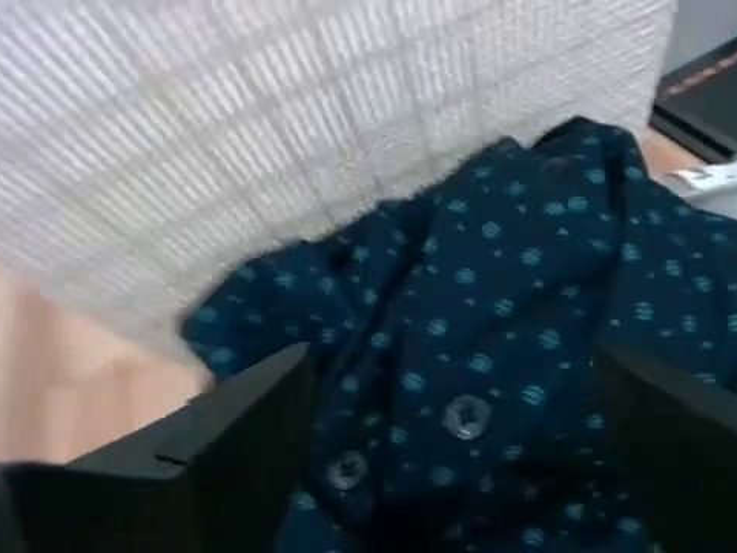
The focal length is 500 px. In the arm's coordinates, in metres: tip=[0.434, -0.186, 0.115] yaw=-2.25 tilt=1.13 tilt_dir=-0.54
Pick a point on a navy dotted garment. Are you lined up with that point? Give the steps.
Navy dotted garment: pixel (450, 301)
Going straight down, the gripper lands at: (473, 402)
Gap right in the picture ≈ -0.001 m
Gap up in the picture ≈ 0.022 m
Picture right, in the arm's axes = (cos(yaw), sin(yaw)) = (cos(-2.25), sin(-2.25)) = (-0.628, -0.778)
Picture up, in the arm's axes = (-sin(yaw), cos(yaw)) = (0.778, -0.628)
Move = gap right × picture right + gap up × picture up = -0.001 × (-0.628, -0.778) + 0.022 × (0.778, -0.628) = (0.018, -0.013) m
New position = tip + move = (0.434, -0.186) + (0.018, -0.013) = (0.452, -0.199) m
Distance to move = √(0.018² + (-0.013)²) = 0.022 m
Lined up (within 0.02 m)? 0.022 ≥ 0.02, so no
